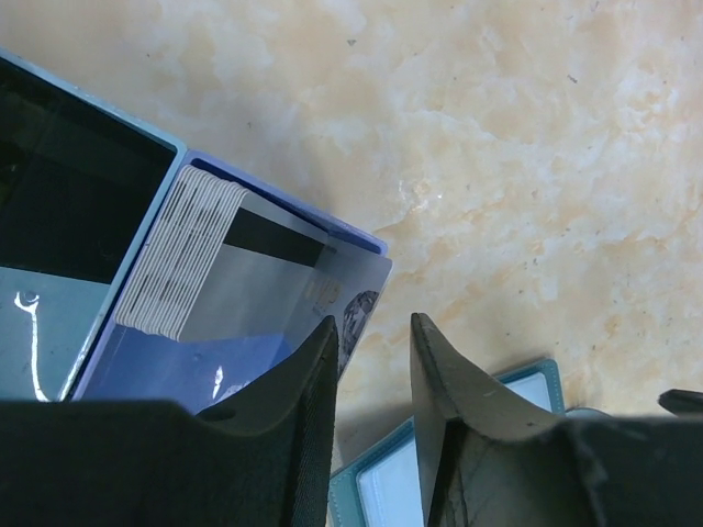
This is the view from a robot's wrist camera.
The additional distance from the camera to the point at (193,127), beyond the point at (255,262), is 0.04 meters.
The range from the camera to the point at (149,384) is 0.23 meters.
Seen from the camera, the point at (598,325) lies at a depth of 0.29 meters.
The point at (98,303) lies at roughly 0.21 meters from the camera.
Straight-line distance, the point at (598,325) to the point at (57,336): 0.29 meters.
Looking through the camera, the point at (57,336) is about 0.21 meters away.
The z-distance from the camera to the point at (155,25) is 0.21 meters.
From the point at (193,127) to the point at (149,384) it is 0.12 meters.
